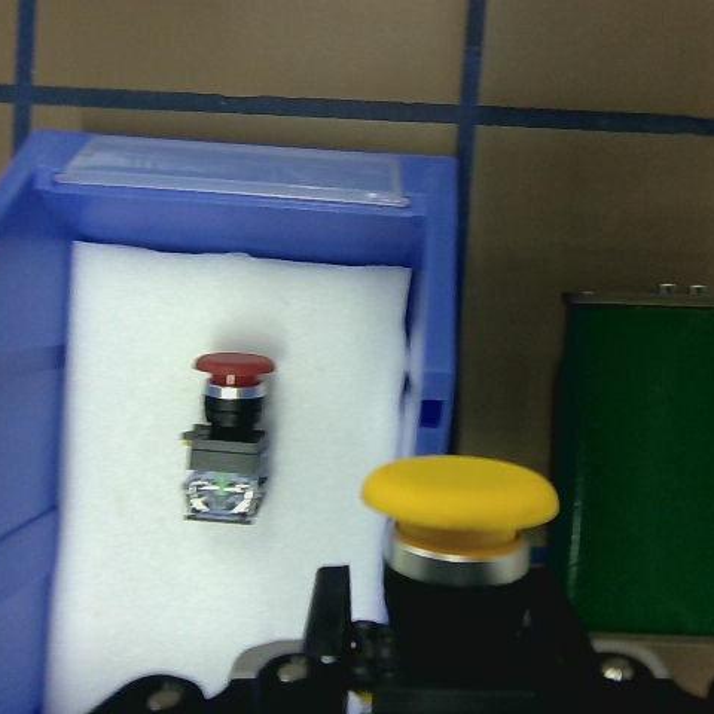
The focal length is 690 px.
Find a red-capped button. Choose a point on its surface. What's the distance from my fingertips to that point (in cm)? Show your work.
Where the fingertips would meet: pixel (445, 607), depth: about 16.0 cm
Red-capped button: pixel (231, 368), depth: about 33.0 cm
Forward = object depth - fingertip depth = 33.0 - 16.0 = 17.0 cm
Right of the fingertips: about -8.9 cm
Down from the fingertips: about -5.3 cm
Straight-line distance = sqrt(forward^2 + right^2 + down^2) = sqrt(17.0^2 + (-8.9)^2 + (-5.3)^2) = 19.9 cm
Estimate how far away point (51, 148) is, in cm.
31.4
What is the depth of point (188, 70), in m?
0.358
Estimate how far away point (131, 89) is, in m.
0.358
